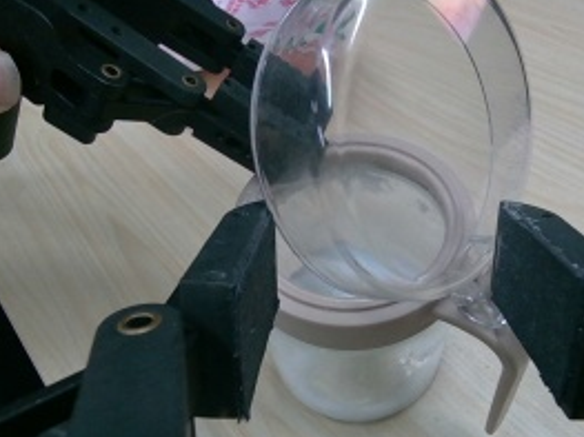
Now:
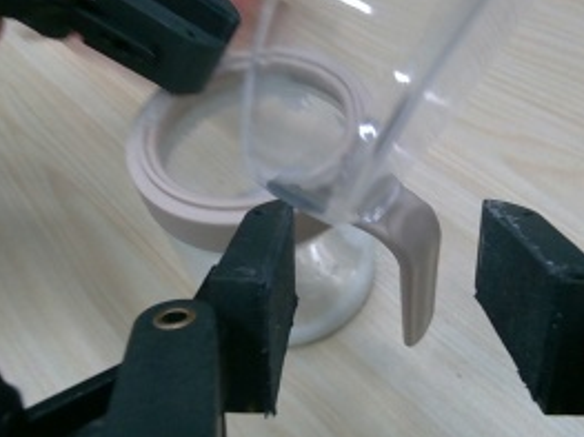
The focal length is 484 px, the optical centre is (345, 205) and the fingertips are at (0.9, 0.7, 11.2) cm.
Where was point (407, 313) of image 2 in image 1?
[497, 408]
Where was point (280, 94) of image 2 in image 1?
[360, 178]
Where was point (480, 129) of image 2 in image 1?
[539, 198]
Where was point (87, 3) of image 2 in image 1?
[206, 104]
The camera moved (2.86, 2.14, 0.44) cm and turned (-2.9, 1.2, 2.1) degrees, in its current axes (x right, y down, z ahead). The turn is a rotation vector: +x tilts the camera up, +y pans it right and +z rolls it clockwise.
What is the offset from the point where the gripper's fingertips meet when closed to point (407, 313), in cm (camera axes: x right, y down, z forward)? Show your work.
Same point in image 1: (497, 408)
Lens distortion: small
Without the rotation = (497, 408) rotated by (2.9, -1.2, -2.1) degrees = (490, 373)
Parallax in x = 490 - 407 = 83 px
Pixels from centre = 490 - 345 = 145 px
Depth = (focal length × move right - pixels from centre × move ahead) / parallax = (484 × 2.86 - 145 × 0.44) / 83 = (1384.24 - 63.8) / 83 = 1320.44 / 83 = 15.9 cm
Right of the camera = (x - centre x) × depth / focal length = (407 - 345) × 15.9 / 484 = 2.0 cm
Down from the camera = (y - centre y) × depth / focal length = (313 - 205) × 15.9 / 484 = 3.5 cm
From the fingertips = (right, down, depth) - fingertips = (2.0, 3.5, 15.9) - (0.9, 0.7, 11.2) = (1.1, 2.8, 4.7) cm
Between the fingers? no
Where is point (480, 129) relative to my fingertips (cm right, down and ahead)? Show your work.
Same point in image 1: (539, 198)
Lens distortion: small
Without the rotation = (539, 198) rotated by (2.9, -1.2, -2.1) degrees = (527, 167)
Parallax in x = 527 - 480 = 47 px
Pixels from centre = 527 - 345 = 182 px
Depth = (focal length × move right - pixels from centre × move ahead) / parallax = (484 × 2.86 - 182 × 0.44) / 47 = (1384.24 - 80.08) / 47 = 1304.16 / 47 = 27.7 cm
Right of the camera = (x - centre x) × depth / focal length = (480 - 345) × 27.7 / 484 = 7.7 cm
Down from the camera = (y - centre y) × depth / focal length = (129 - 205) × 27.7 / 484 = -4.3 cm
From the fingertips = (right, down, depth) - fingertips = (7.7, -4.3, 27.7) - (0.9, 0.7, 11.2) = (6.8, -5.0, 16.5) cm
Between the fingers? no
